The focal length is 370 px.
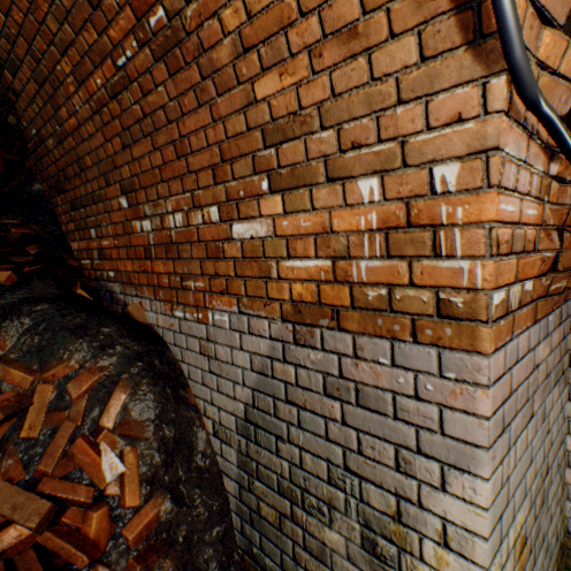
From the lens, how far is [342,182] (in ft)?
4.21

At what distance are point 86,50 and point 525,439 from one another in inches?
116

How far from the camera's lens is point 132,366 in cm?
223

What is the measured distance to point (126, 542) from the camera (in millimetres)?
2027

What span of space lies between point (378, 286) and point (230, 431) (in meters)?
1.27

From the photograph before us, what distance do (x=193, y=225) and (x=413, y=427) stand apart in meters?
1.47

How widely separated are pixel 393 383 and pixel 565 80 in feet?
3.73

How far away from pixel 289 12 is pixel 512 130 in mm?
839

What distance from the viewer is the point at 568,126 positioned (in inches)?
55.2

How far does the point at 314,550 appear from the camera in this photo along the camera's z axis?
1663 mm

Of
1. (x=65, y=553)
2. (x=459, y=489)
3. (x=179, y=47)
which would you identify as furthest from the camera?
(x=65, y=553)

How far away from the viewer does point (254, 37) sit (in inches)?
53.4

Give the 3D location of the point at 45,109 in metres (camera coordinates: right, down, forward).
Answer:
(-1.94, -1.43, 2.93)

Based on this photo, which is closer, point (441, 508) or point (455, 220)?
point (455, 220)

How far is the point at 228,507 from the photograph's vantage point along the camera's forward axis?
6.93ft

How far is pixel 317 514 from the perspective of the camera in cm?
163

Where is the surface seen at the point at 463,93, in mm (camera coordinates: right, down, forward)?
(477, -515, 949)

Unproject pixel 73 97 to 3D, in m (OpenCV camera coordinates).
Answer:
(-1.49, -1.33, 2.55)

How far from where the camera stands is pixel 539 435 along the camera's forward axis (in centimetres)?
156

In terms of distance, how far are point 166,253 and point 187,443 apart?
1110mm

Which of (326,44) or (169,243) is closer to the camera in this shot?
(326,44)

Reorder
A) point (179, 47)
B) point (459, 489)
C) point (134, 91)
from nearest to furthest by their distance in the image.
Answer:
1. point (459, 489)
2. point (179, 47)
3. point (134, 91)

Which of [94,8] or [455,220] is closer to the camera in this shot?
[455,220]
